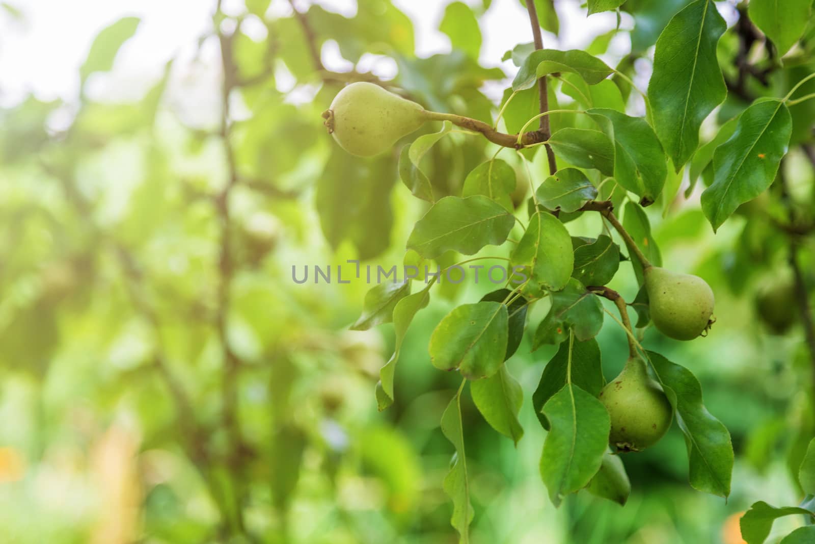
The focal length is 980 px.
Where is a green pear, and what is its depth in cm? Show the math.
Position in the image: (371, 118)
Endpoints: (325, 121), (426, 117)
Span in the image = sqrt((426 - 325)**2 + (121 - 117)**2) = 101 px
True span ~ 5.1 cm
Depth = focal length * true span / span in the image = 980 * 5.1 / 101 = 49.5 cm
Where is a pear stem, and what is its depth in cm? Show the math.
Position in the image: (487, 130)
Endpoints: (424, 112), (544, 140)
Span in the image = sqrt((544 - 424)**2 + (140 - 112)**2) = 123 px
True span ~ 6.0 cm
Depth = focal length * true span / span in the image = 980 * 6.0 / 123 = 47.8 cm
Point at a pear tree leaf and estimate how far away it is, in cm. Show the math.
Position in the image: (697, 428)
Endpoints: (658, 353), (726, 497)
Span in the image = sqrt((726 - 658)**2 + (497 - 353)**2) = 159 px
True span ~ 7.4 cm
Depth = focal length * true span / span in the image = 980 * 7.4 / 159 = 45.6 cm
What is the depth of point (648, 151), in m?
0.463
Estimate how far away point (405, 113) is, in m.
0.496
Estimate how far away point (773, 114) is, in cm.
49.3
